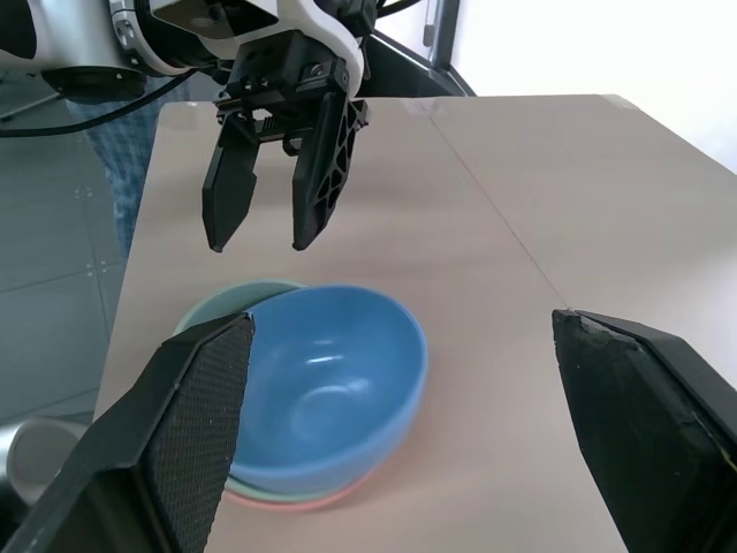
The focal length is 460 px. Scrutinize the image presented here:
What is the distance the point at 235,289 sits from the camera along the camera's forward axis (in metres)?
0.278

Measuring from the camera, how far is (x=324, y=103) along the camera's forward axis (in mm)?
213

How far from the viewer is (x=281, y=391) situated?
29.9cm

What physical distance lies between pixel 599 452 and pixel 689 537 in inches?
0.78

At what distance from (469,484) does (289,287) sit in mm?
169

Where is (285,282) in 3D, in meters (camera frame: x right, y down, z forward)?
(-0.050, 0.004, 0.295)

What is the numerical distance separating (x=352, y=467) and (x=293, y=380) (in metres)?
0.101

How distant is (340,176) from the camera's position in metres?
0.224

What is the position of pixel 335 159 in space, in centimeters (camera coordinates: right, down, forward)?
(-1.2, -5.5, 21.3)

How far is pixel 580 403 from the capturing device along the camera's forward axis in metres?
0.087

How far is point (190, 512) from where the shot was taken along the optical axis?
6.6 cm

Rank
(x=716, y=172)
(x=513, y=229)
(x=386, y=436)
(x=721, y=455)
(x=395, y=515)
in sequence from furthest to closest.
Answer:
(x=716, y=172), (x=513, y=229), (x=395, y=515), (x=386, y=436), (x=721, y=455)

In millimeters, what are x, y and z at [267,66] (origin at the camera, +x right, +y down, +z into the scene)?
(-43, -98, 209)

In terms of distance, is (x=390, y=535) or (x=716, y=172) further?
(x=716, y=172)

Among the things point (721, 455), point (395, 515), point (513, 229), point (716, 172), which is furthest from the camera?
point (716, 172)

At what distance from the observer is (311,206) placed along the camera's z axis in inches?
8.15

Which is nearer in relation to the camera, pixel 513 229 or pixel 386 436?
pixel 386 436

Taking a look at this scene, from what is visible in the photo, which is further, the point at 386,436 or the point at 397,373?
the point at 397,373

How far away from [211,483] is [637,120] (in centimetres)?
83.6

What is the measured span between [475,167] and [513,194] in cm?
6.6

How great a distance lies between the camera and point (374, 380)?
29.2 cm

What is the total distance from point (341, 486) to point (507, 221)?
1.172ft

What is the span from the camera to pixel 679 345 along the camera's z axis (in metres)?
0.072
